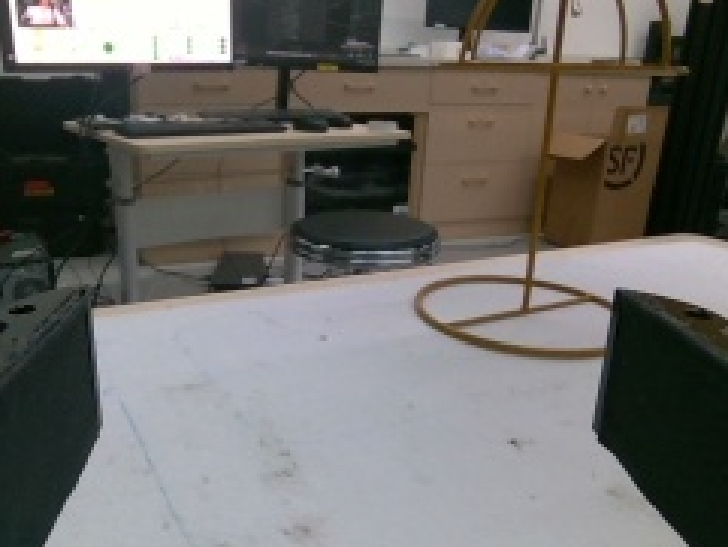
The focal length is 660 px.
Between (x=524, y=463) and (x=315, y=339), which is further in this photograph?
(x=315, y=339)

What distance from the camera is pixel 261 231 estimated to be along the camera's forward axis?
213.5 cm

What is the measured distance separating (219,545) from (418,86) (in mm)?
2829

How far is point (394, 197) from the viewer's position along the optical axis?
309.6cm

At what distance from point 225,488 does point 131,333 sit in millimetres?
188

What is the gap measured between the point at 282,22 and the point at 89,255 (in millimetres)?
1343

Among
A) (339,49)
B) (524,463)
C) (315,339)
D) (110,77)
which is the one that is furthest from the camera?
(339,49)

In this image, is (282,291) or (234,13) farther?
(234,13)

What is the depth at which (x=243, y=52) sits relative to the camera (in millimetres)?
1903

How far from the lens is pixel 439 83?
9.666ft

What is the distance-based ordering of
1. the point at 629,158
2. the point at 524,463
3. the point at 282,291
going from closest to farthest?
the point at 524,463 → the point at 282,291 → the point at 629,158

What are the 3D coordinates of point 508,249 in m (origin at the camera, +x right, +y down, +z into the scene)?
(0.662, -0.110, 3.163)

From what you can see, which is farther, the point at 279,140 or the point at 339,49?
the point at 339,49

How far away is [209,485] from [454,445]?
12.2 cm

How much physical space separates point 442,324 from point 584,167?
2.786m

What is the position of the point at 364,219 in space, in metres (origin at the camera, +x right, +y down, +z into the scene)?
(-0.005, -0.121, 1.491)

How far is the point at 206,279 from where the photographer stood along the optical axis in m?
2.526

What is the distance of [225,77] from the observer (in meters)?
2.552

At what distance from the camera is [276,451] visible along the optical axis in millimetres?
313

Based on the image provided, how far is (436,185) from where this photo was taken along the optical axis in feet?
10.131

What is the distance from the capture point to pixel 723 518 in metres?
0.080

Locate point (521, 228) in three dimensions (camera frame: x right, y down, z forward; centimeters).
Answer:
(75.6, -21.9, 334.2)
